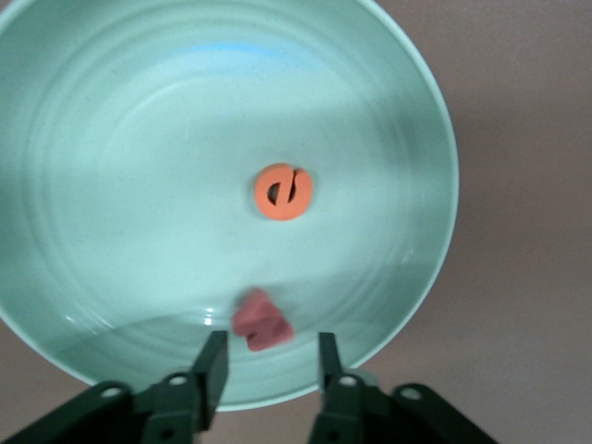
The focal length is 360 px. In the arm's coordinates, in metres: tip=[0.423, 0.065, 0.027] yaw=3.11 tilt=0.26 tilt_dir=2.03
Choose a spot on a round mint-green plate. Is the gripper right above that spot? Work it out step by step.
Round mint-green plate: at (146, 110)
Going straight down, the gripper lands at: (272, 336)
Error right in the image ≈ -0.047 m
Error up in the image ≈ 0.107 m
Image right, in the arm's axes = (cos(yaw), sin(yaw)) = (cos(3.11), sin(3.11)) = (-1.000, 0.032)
Image up, in the arm's axes = (-sin(yaw), cos(yaw)) = (-0.032, -1.000)
Move = error right × image right + error up × image up = -0.047 × (-1.000, 0.032) + 0.107 × (-0.032, -1.000) = (0.044, -0.109) m
New position = tip + move = (0.423, 0.065) + (0.044, -0.109) = (0.467, -0.044) m
Length of the move = √(0.044² + (-0.109)²) = 0.118 m
Lined up (within 0.02 m)? 0.118 ≥ 0.02, so no
